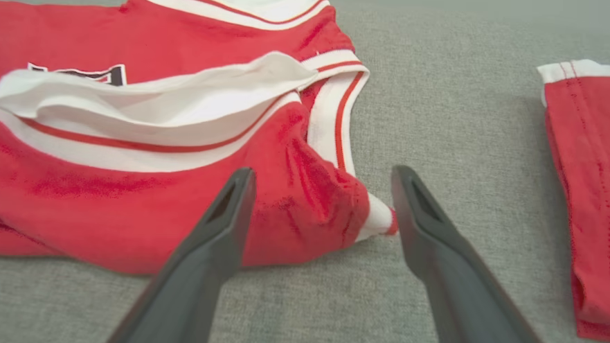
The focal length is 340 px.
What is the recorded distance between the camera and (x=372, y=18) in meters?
0.258

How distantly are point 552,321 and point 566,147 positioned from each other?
0.251 ft

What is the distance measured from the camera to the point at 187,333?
6.6cm

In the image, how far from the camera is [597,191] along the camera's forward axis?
134 mm

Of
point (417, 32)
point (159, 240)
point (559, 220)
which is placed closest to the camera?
point (159, 240)

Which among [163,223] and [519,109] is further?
[519,109]

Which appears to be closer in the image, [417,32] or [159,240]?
[159,240]

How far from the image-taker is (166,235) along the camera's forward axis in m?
0.124

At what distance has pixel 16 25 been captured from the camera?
23.0 centimetres

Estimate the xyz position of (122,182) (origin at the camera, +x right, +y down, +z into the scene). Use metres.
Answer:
(-0.072, 0.004, 0.135)

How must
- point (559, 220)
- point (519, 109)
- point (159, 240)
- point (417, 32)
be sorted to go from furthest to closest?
1. point (417, 32)
2. point (519, 109)
3. point (559, 220)
4. point (159, 240)

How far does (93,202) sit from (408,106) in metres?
0.165

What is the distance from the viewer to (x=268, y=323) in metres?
0.129

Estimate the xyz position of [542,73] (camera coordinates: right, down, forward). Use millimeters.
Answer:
(134, -55, 184)

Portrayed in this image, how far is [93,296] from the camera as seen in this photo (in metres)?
0.134

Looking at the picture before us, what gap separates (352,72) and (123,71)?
5.51 inches

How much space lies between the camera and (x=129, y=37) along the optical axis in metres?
0.227

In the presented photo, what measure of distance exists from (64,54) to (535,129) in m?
0.295

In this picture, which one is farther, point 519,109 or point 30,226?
point 519,109

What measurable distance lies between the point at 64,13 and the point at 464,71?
290 mm

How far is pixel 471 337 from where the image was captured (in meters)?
0.063

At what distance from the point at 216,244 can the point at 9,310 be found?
0.115 metres

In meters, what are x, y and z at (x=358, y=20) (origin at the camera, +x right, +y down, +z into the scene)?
(0.042, -0.117, 0.255)
